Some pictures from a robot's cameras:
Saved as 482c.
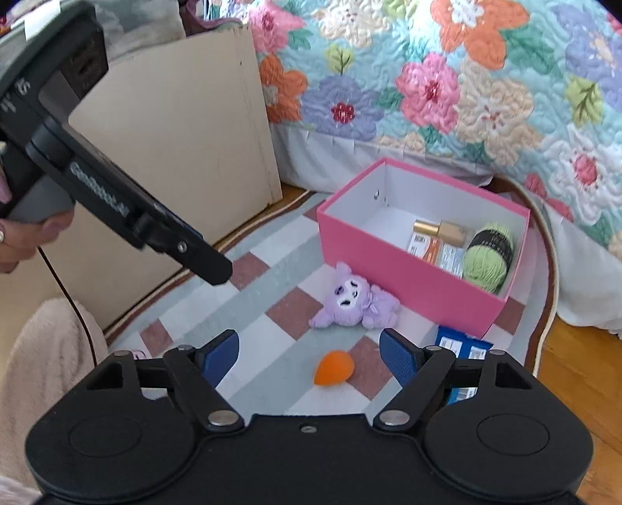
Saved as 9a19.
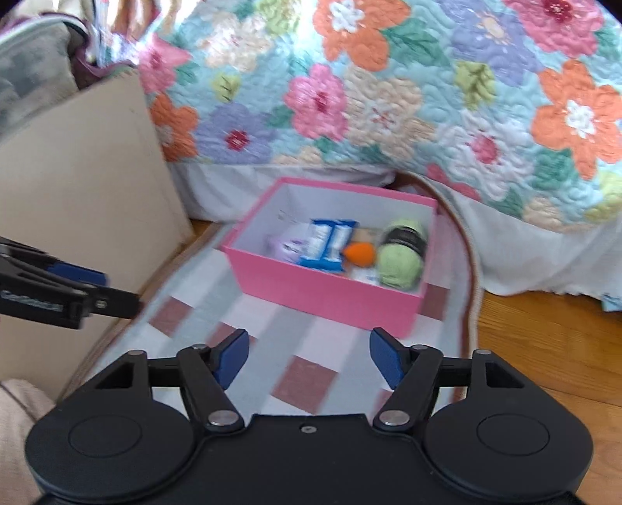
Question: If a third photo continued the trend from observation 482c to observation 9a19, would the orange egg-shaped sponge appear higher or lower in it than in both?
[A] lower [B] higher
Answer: [B]

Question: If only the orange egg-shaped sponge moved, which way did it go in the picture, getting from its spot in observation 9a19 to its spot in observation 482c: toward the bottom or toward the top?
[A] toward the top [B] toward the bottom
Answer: [B]

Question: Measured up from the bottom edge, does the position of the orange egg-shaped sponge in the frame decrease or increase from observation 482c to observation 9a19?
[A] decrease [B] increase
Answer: [B]

